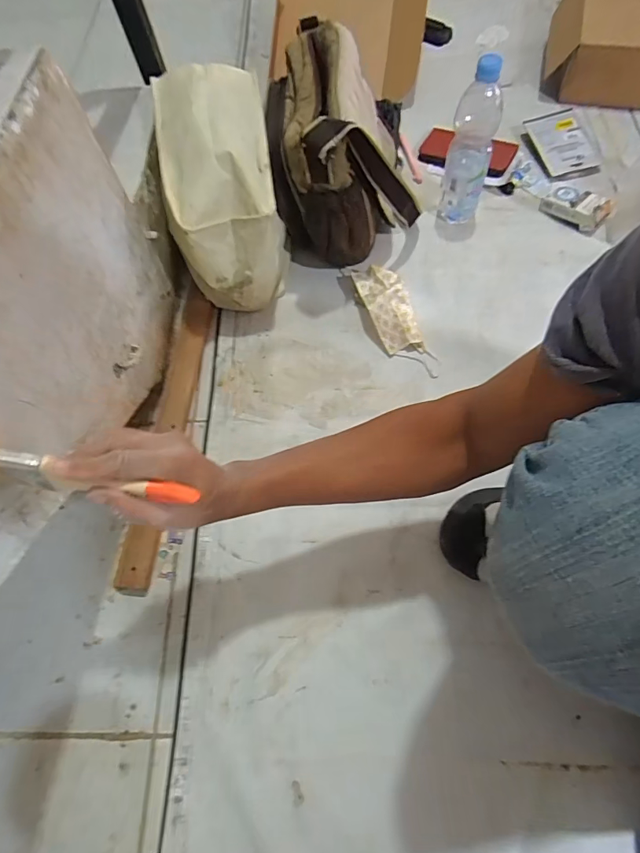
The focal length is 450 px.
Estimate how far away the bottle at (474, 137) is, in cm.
70.2
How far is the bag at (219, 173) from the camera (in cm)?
69.9
